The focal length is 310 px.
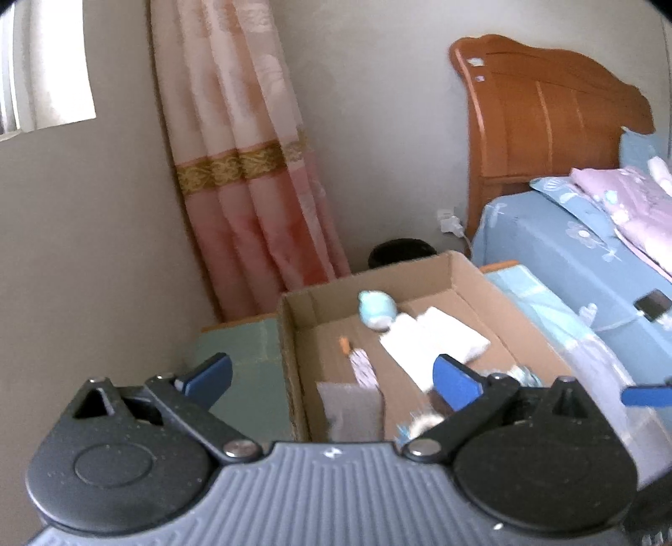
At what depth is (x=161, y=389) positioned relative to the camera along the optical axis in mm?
82

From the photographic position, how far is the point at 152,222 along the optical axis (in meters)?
0.441

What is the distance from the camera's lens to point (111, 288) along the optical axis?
0.290 meters

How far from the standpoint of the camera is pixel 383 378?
1.096ft

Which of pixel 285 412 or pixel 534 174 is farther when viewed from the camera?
pixel 534 174

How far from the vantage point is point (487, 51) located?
804 millimetres

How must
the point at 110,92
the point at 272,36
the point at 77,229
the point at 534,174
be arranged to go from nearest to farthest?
the point at 77,229, the point at 110,92, the point at 272,36, the point at 534,174

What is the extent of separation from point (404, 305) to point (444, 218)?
922 millimetres

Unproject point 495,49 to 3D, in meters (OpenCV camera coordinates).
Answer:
(0.604, -0.867, 0.802)

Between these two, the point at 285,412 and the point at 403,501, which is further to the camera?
the point at 285,412

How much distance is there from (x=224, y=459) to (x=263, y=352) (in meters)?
0.364

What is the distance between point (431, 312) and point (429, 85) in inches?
37.28

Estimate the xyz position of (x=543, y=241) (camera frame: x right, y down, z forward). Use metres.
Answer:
(0.612, -0.120, 0.755)

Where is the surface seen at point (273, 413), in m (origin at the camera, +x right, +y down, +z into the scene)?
(-0.067, 0.148, 0.329)

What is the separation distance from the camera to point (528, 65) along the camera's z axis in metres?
0.830

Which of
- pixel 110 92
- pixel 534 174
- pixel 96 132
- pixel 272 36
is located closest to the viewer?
pixel 96 132

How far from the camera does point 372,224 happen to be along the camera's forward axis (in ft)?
3.868

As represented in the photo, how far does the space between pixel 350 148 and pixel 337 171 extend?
3.70 inches

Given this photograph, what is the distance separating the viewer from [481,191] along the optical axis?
3.336ft

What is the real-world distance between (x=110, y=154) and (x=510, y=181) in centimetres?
117.8

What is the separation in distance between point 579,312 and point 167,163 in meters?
1.056

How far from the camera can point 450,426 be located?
0.067 meters
